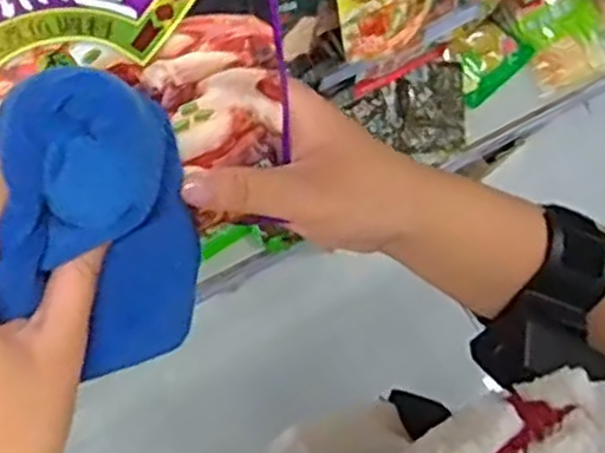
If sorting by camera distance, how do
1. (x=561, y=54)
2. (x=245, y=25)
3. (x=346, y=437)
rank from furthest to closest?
(x=561, y=54) > (x=346, y=437) > (x=245, y=25)

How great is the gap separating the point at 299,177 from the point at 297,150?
13mm

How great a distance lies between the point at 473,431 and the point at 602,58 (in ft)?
4.306

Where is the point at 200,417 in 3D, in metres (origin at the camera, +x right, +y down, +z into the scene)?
(-0.175, 0.321, 1.451)

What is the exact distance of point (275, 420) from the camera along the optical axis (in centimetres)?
147.1

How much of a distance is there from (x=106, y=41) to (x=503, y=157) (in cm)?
130.2

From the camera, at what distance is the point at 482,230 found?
15.09 inches

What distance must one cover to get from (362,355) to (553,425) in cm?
117.9

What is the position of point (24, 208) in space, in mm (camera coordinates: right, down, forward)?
(-100, -7, 298)

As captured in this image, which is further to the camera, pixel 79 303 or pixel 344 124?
pixel 344 124

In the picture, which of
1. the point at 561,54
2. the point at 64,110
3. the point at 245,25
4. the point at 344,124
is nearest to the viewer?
the point at 64,110

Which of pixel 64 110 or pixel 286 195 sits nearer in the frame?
pixel 64 110

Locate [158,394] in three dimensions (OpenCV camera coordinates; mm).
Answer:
(-242, 280, 1428)

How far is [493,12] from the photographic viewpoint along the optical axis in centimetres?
144.2

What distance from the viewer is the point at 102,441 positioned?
1.392m

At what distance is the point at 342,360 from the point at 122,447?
0.392 m

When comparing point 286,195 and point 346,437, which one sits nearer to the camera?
point 286,195

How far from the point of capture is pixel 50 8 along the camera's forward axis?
0.996 feet

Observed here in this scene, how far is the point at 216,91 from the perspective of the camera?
337 millimetres

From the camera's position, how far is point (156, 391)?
1427mm

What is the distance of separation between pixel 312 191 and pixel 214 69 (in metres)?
0.065

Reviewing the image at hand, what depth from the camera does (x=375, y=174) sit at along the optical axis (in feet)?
1.196

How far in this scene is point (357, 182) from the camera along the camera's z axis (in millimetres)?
359
